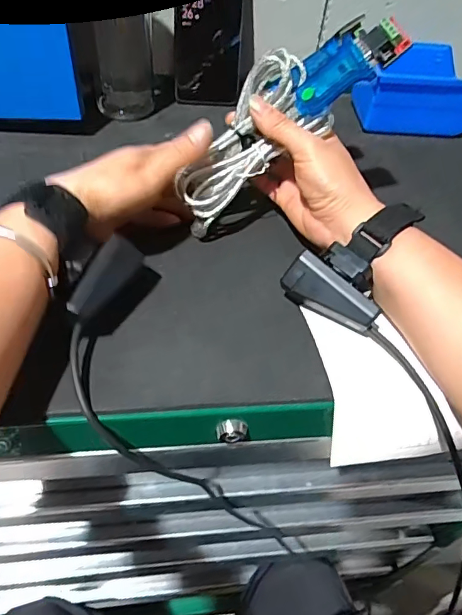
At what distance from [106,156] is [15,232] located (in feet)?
0.305

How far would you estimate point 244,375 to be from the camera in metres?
0.316

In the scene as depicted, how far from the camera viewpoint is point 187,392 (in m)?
0.306

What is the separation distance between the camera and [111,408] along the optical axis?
29.4cm

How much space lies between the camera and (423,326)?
12.34 inches

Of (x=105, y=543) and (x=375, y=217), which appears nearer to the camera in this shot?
(x=375, y=217)

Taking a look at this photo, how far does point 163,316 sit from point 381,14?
1.638ft

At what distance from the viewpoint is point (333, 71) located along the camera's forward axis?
0.352 metres

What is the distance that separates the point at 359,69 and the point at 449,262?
15.2 centimetres

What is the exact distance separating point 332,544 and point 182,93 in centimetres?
69.0

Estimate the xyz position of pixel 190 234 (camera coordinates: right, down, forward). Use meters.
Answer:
(-0.035, -0.064, 0.411)

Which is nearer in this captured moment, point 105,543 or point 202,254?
point 202,254

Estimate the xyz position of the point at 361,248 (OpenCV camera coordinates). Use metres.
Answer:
(0.093, -0.042, 0.338)

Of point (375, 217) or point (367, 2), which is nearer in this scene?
point (375, 217)

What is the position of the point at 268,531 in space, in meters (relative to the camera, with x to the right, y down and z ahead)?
(0.041, 0.244, 0.516)

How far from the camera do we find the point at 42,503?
398 millimetres

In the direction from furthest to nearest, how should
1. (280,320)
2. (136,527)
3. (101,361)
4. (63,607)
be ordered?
(63,607)
(136,527)
(280,320)
(101,361)

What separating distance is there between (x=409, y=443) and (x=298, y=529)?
22.9 centimetres

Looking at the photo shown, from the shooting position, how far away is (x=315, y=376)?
317 millimetres

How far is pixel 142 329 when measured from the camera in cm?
33.7

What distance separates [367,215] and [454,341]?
0.354 ft

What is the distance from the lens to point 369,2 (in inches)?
22.46

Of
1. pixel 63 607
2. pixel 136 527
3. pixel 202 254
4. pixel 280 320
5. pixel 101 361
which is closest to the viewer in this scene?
pixel 101 361
